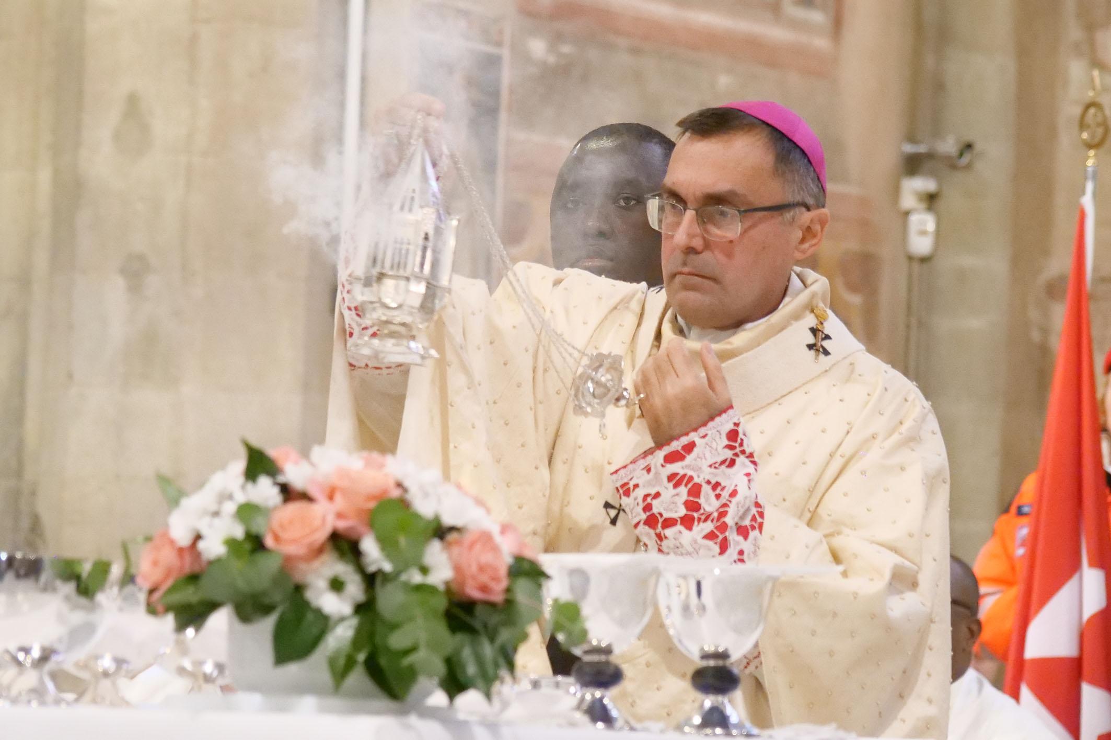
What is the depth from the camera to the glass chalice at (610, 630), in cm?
447.3
